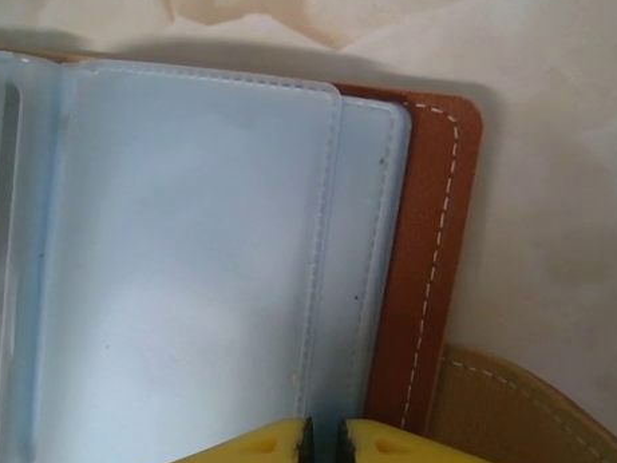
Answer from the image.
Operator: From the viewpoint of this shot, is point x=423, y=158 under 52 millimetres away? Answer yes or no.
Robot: no
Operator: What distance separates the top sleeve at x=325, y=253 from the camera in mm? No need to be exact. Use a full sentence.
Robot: Measured from the camera, the top sleeve at x=325, y=253 is 88 millimetres away.
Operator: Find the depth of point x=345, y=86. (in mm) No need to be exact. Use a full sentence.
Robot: The distance between the lens and point x=345, y=86 is 93 millimetres.
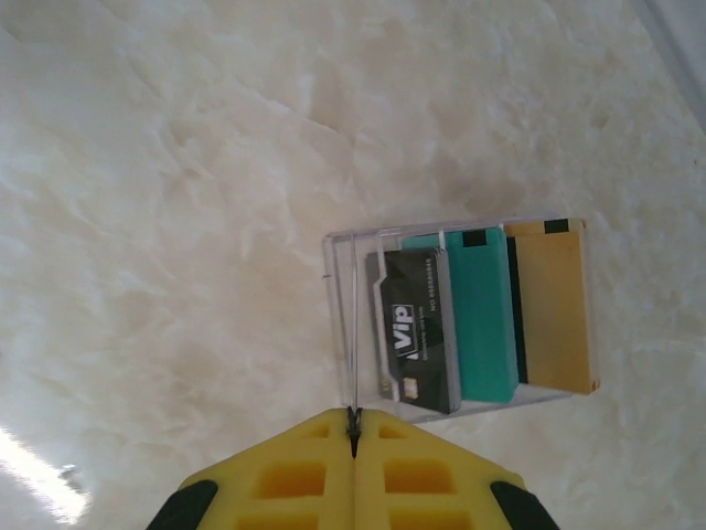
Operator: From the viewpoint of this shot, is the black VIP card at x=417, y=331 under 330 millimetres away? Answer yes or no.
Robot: yes
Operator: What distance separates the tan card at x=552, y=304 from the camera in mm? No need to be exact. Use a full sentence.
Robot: Measured from the camera, the tan card at x=552, y=304 is 232 millimetres away.
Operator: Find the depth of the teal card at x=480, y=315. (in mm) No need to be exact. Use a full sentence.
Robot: The distance between the lens and the teal card at x=480, y=315 is 231 millimetres.
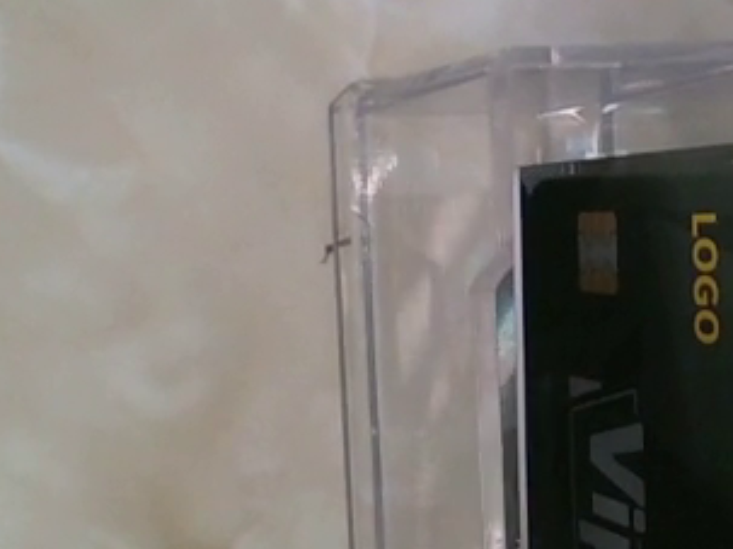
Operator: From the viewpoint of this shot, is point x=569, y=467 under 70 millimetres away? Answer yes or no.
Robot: no
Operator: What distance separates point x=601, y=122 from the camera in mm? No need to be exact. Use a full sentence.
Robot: Measured from the camera, point x=601, y=122 is 152 millimetres away.
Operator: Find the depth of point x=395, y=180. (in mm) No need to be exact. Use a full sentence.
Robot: The distance between the lens and point x=395, y=180 is 153 millimetres.
